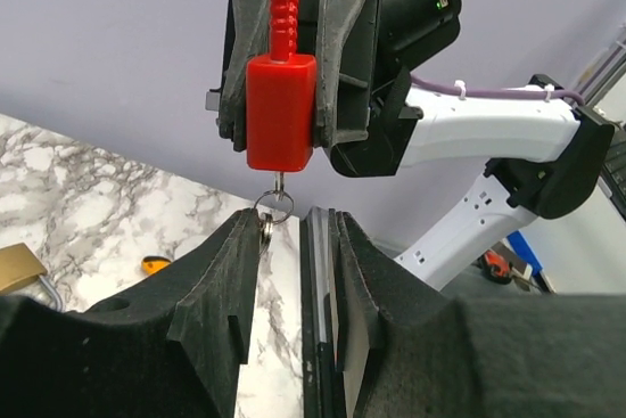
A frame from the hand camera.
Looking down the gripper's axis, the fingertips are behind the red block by 12 millimetres.
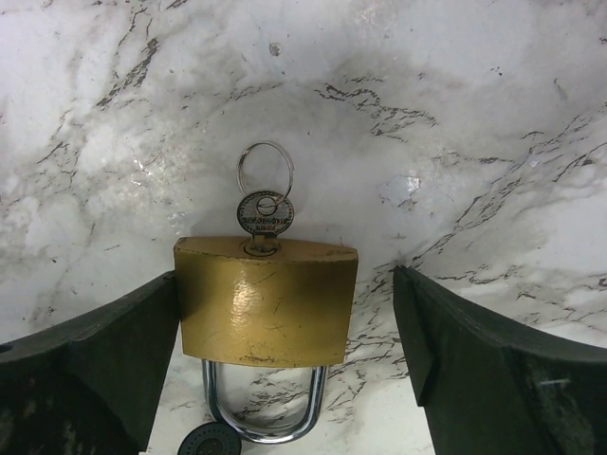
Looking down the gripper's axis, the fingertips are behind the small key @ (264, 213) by 11 millimetres.
